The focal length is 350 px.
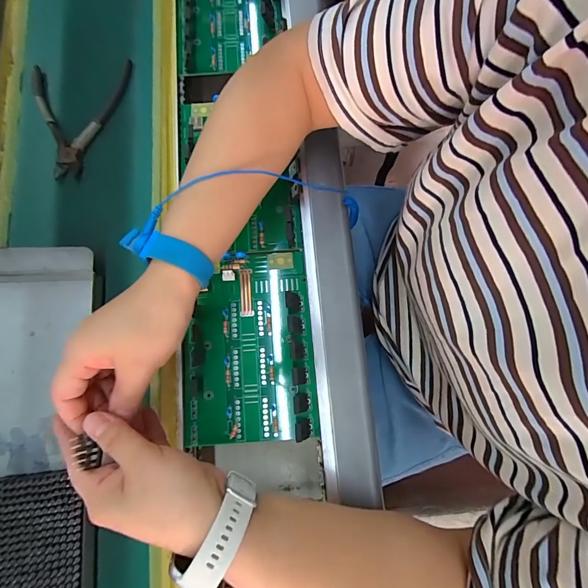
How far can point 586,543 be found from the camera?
0.200 m

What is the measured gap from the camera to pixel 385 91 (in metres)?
0.249

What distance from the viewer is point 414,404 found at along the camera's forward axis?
1.469 ft

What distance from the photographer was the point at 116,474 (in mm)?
223

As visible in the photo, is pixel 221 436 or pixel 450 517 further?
pixel 450 517

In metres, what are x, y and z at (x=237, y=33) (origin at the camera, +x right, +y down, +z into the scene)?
(-0.067, -0.309, 0.412)

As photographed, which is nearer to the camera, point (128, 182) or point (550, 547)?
point (550, 547)

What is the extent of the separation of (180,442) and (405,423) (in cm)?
28.1

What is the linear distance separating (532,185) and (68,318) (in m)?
0.387

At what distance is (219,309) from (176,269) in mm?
110

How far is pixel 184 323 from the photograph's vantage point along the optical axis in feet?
0.789

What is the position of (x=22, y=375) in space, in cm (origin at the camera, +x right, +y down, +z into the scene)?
(-24.8, 7.4, 31.8)

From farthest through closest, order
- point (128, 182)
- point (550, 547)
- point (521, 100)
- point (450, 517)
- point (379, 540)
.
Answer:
point (450, 517) → point (128, 182) → point (379, 540) → point (550, 547) → point (521, 100)

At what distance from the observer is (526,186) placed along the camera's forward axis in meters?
0.202

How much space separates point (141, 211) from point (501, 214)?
0.367 metres

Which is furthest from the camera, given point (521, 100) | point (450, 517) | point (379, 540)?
point (450, 517)

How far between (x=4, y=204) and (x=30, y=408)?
218mm

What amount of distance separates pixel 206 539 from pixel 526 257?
0.840 feet

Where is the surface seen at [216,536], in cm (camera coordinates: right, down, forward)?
(-4.6, 14.4, 20.7)

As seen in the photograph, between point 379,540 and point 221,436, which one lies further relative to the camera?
point 221,436

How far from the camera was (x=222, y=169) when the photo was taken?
25.7 cm

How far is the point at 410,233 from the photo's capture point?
30.1 centimetres

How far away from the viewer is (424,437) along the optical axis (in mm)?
443
